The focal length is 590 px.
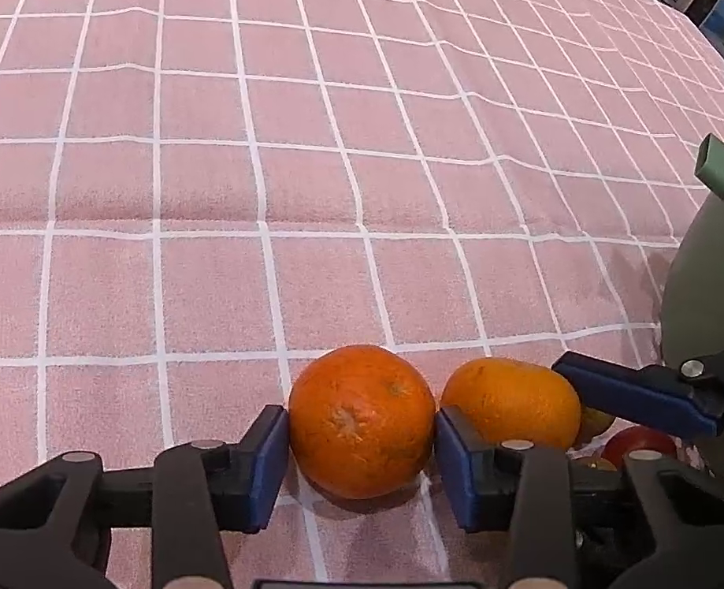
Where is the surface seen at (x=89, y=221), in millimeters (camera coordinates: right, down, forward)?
(-97, -26, 193)

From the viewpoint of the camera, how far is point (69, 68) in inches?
8.95

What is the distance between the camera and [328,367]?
0.152 m

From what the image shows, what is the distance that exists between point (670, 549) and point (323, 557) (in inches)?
4.77

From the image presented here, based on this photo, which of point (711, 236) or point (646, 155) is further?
point (646, 155)

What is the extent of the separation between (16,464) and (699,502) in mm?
169

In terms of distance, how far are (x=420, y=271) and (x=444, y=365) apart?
0.131ft

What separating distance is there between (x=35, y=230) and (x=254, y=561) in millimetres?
133

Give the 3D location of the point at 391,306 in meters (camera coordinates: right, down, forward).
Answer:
(0.011, 0.004, 0.217)

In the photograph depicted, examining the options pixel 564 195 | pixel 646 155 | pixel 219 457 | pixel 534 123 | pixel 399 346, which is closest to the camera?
pixel 219 457

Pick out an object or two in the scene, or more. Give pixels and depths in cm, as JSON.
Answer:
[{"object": "pink checked cloth", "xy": [208, 110], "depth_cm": 23.9}]

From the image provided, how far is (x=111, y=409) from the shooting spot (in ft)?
0.538

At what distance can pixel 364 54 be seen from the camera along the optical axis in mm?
296

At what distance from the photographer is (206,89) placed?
24.6cm

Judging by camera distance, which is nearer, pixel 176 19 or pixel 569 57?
pixel 176 19

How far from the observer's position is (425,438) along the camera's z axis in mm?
147

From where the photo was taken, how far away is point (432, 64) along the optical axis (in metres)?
0.311

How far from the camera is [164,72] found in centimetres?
24.3
